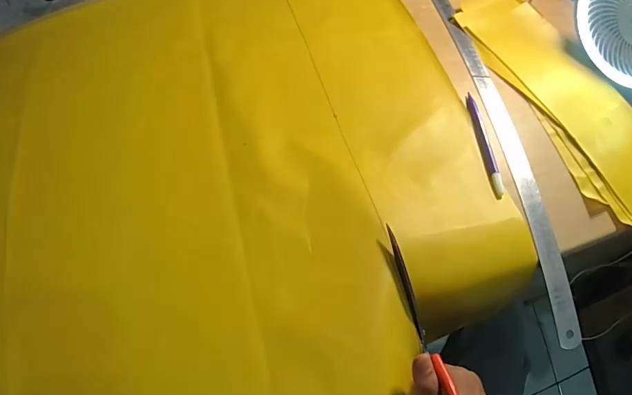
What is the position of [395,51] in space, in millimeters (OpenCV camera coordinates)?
(99, -182, 499)

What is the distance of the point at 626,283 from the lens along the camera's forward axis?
892mm

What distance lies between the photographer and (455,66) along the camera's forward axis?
1.618ft

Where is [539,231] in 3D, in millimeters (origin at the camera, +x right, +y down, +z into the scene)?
(227, 31, 387)

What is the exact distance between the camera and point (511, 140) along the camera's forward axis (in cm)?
44.3

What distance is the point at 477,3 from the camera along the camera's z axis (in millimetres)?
552

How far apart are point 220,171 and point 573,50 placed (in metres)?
0.525

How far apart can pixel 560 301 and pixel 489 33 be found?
1.219 ft

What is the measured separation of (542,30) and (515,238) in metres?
0.356

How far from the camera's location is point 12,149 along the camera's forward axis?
418 millimetres

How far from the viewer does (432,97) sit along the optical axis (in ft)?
1.529

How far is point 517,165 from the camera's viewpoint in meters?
0.426

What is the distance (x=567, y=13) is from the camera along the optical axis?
566 mm

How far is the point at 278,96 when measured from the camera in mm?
459

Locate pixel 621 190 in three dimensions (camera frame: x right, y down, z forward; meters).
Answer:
(0.363, -0.013, 0.410)

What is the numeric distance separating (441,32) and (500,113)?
147 millimetres

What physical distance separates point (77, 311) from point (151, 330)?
79mm

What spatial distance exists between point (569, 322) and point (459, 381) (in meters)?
0.140
